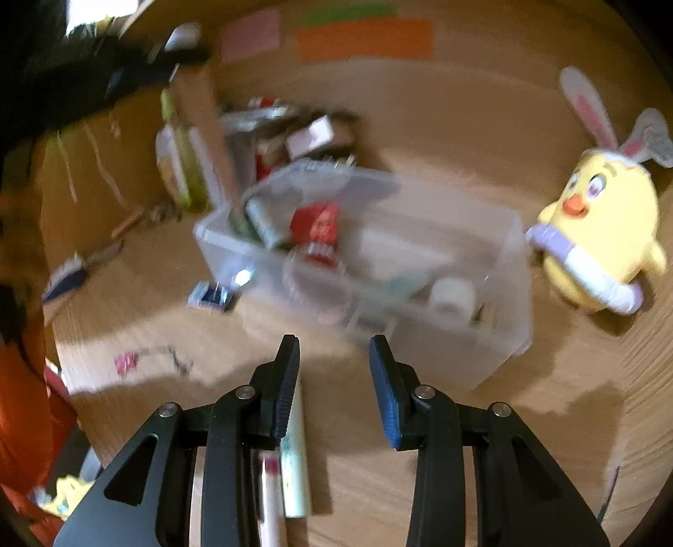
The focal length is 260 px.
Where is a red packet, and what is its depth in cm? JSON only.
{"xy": [314, 223], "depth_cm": 28.8}
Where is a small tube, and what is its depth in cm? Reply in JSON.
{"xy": [293, 445], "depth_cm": 13.5}
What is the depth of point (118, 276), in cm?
29.0
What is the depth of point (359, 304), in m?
0.157
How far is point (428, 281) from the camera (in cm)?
24.7
